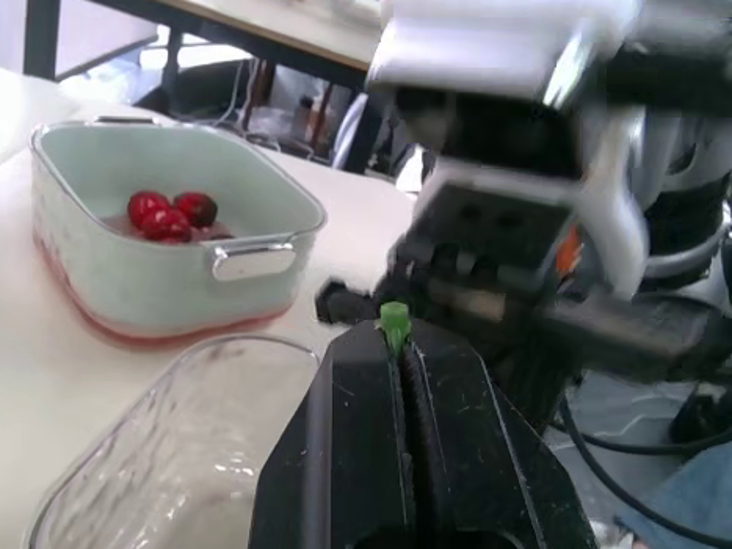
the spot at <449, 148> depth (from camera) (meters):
0.154
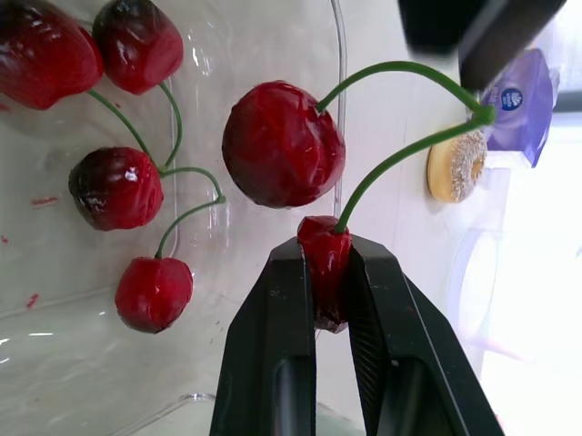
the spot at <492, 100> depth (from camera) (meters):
0.411
